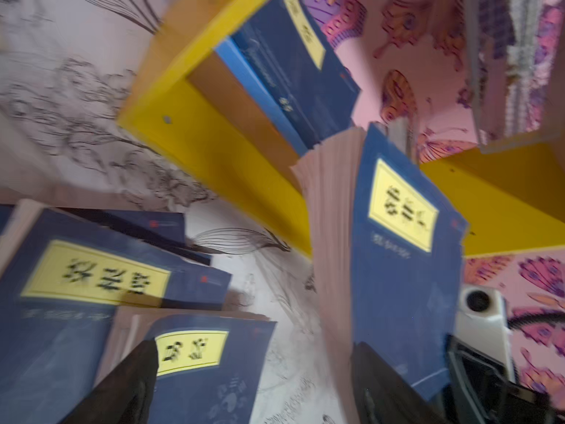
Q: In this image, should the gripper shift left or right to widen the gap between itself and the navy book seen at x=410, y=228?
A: left
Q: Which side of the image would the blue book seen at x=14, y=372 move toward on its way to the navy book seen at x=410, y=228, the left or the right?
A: right
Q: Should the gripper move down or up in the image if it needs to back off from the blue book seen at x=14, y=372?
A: up
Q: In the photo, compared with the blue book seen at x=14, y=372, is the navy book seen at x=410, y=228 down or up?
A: up
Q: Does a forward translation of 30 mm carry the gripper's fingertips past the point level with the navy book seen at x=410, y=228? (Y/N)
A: N
